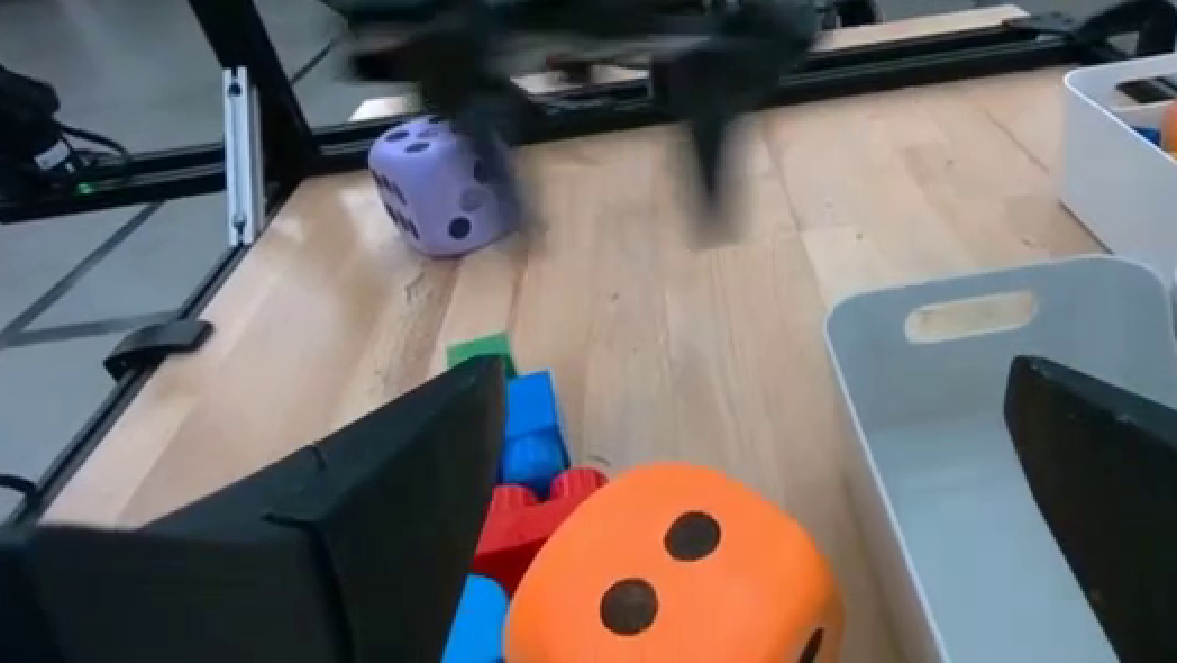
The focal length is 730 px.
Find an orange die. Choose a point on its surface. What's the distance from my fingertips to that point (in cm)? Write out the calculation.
Where the fingertips would meet: at (764, 385), depth ≈ 10.9 cm
Orange die: at (670, 562), depth ≈ 21.1 cm
Forward = object depth - fingertip depth = 21.1 - 10.9 = 10.2 cm
Right of the fingertips ≈ -1.7 cm
Down from the fingertips ≈ 6.9 cm
Total distance = sqrt(forward^2 + right^2 + down^2) = sqrt(10.2^2 + (-1.7)^2 + 6.9^2) = 12.4 cm
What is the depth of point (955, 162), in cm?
53.7
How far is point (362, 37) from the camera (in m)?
0.243
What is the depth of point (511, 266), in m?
0.498
